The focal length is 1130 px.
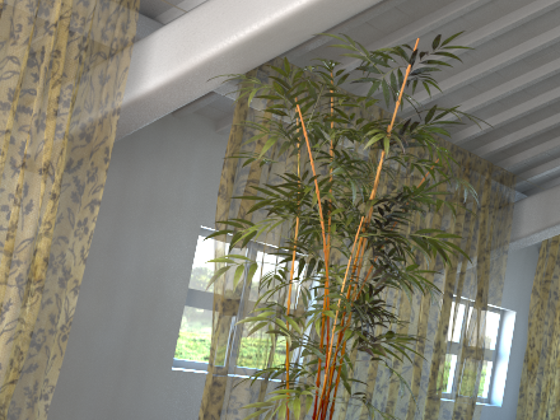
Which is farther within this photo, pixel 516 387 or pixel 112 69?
pixel 516 387

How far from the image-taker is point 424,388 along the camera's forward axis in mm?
12054

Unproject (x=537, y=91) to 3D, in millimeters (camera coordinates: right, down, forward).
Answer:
(1814, -837, 7852)

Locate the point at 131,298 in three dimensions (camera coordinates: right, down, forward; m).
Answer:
(-0.90, 0.53, 6.94)

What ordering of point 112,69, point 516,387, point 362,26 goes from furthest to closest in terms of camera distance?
point 516,387, point 112,69, point 362,26

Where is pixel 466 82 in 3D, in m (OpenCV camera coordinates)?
(1.23, -0.84, 7.36)

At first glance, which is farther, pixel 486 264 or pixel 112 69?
pixel 486 264

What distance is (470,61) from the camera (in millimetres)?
7235

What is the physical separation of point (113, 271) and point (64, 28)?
10.2m

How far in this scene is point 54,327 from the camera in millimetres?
9573

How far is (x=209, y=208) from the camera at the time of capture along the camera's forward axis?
7416mm

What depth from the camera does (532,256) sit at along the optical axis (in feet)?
37.1

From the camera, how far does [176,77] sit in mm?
5532

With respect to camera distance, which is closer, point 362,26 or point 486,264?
point 362,26

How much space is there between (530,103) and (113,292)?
3.25 metres

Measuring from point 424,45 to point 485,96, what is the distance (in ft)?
3.21

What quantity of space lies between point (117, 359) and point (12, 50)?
4.30 meters

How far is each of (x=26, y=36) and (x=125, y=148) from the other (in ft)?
12.5

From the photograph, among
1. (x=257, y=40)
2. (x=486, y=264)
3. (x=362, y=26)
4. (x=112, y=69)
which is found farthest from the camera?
(x=486, y=264)

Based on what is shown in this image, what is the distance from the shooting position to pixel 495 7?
6.62 metres

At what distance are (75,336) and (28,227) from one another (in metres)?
3.05

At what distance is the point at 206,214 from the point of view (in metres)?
7.40

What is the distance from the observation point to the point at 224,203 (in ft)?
42.5
